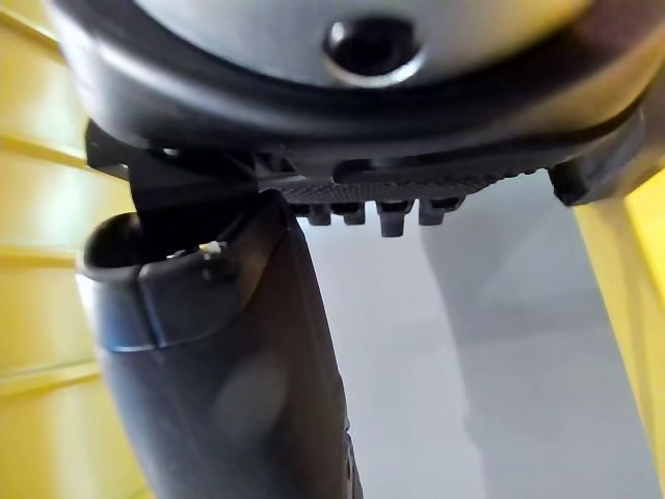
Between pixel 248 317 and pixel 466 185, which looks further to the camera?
pixel 466 185

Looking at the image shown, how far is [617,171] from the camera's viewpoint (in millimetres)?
88

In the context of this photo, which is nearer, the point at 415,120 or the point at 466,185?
the point at 415,120

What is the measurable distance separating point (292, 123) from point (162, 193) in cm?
2.9

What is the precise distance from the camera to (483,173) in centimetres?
7.1

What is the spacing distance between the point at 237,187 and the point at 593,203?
148 mm

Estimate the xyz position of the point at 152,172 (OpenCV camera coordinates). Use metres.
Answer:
(-0.037, -0.016, 0.063)

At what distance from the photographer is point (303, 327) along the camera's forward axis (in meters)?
0.068

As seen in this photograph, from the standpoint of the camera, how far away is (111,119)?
6.0 cm

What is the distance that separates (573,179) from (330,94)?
0.091m

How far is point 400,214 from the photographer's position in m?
0.131

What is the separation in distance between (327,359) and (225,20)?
71mm

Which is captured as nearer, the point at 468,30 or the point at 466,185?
the point at 468,30

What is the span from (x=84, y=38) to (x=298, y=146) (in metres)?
0.041

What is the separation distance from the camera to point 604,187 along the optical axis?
0.098m

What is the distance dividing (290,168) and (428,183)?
0.119ft

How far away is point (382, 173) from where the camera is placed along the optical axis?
78mm

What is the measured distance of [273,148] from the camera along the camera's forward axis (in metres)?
0.066

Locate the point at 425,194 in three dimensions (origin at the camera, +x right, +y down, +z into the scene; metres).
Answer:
(0.025, -0.017, 0.091)

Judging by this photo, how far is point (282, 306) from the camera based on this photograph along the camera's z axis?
0.063m

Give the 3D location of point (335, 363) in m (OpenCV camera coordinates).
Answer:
(-0.001, 0.029, 0.082)
